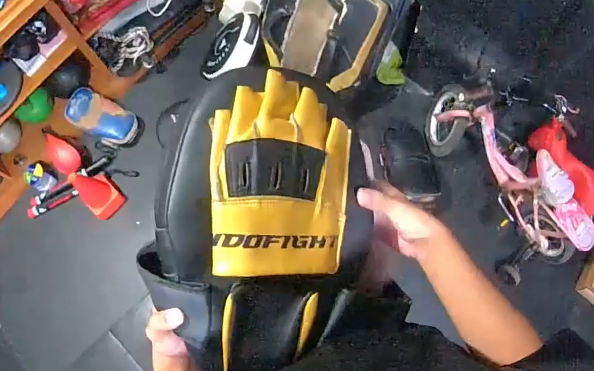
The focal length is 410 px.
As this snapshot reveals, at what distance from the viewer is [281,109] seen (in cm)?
40.4

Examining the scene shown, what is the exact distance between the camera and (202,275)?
1.296ft

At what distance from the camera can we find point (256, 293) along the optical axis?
1.359 feet

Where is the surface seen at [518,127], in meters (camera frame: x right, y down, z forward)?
(0.832, -0.189, 1.357)

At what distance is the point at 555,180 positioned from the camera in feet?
3.97

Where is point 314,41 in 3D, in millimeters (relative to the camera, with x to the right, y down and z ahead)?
(78, -526, 1466)

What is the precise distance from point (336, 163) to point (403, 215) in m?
0.11

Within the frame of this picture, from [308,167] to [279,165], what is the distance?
0.108 ft

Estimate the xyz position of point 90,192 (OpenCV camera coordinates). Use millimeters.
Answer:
(-880, 42, 1620)

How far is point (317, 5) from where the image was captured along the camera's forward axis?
1.38m

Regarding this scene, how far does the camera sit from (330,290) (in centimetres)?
44.8

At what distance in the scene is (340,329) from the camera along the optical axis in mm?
455

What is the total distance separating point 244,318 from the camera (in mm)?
412

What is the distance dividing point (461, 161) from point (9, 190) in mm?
2031

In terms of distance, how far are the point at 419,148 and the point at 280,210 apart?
1357 mm

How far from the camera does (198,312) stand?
1.313ft
